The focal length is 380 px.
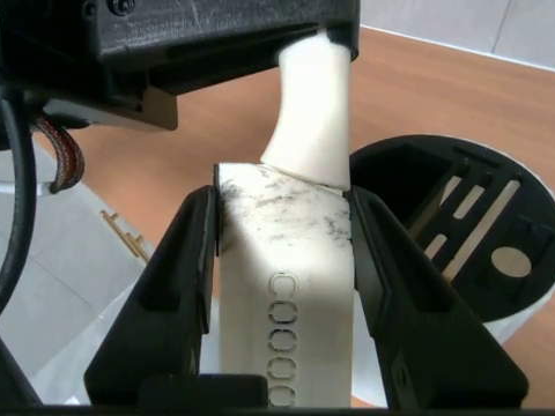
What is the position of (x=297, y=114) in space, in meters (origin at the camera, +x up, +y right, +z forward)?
(0.030, 0.006, 0.123)

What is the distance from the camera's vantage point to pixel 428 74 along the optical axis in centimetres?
69.3

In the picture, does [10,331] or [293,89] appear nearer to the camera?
[293,89]

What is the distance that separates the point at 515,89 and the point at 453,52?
143 mm

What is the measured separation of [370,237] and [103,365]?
70 millimetres

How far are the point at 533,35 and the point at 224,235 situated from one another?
2.355 ft

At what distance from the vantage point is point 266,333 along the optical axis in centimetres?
11.4

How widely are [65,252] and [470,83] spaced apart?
1.095 m

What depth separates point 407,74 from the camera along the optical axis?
70.1 cm

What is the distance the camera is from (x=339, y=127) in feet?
0.405

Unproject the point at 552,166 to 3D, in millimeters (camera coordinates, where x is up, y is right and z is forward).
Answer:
(54, 362, 521)

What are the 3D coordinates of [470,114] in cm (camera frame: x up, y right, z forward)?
(14.6, 30.0, 61.1)

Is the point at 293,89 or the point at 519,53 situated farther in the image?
the point at 519,53

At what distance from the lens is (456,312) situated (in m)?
0.082

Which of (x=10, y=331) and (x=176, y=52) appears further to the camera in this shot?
(x=10, y=331)

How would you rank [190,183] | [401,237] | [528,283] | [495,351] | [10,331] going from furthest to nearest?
[10,331], [190,183], [528,283], [401,237], [495,351]

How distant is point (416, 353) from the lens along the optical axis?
73 millimetres

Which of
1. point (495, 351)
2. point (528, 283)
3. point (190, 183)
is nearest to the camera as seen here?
point (495, 351)

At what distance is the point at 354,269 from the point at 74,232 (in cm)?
114.1

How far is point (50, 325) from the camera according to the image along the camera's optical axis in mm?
1143

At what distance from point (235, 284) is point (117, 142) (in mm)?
651

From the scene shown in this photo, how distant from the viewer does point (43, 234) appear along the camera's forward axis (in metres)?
1.002

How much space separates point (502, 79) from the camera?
658mm
